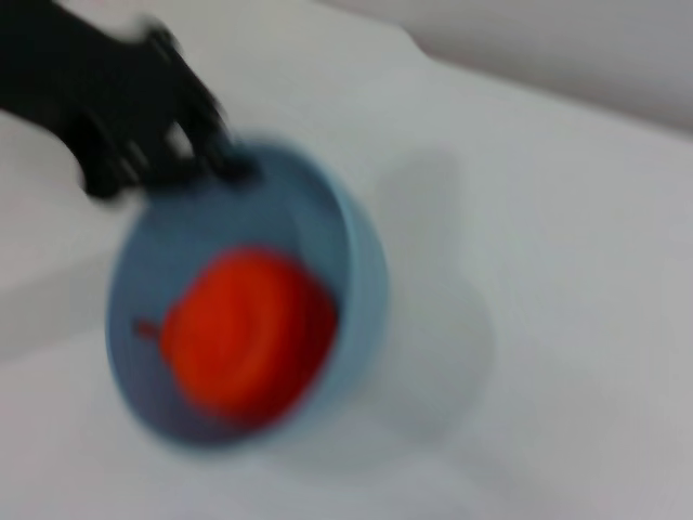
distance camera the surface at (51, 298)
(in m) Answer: It's about 0.440 metres away.
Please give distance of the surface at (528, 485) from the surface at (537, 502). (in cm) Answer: I get 0.8 centimetres.
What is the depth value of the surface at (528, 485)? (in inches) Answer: The camera is 11.8 inches from the surface at (528, 485).
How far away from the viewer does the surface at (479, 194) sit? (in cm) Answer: Depth: 41.0 centimetres.
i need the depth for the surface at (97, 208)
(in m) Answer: Roughly 0.485 metres from the viewpoint.
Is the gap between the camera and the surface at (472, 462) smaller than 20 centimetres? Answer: No
